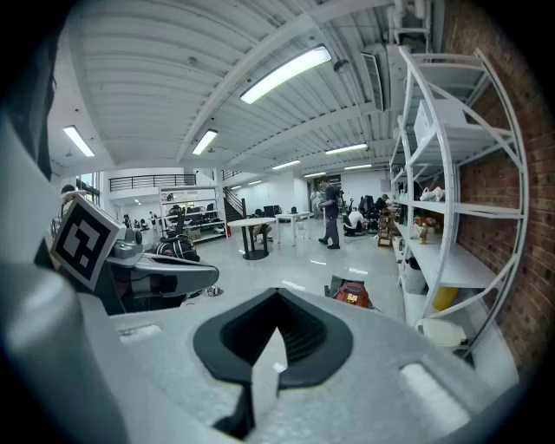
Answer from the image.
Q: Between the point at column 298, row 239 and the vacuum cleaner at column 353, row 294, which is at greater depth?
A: the point at column 298, row 239
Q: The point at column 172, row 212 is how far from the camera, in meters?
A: about 3.38 metres
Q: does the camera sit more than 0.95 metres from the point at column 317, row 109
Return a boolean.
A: true
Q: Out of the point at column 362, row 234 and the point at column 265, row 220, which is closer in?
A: the point at column 265, row 220
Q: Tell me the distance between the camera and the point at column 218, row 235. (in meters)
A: about 4.14 metres
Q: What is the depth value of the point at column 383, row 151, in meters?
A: about 3.76 metres
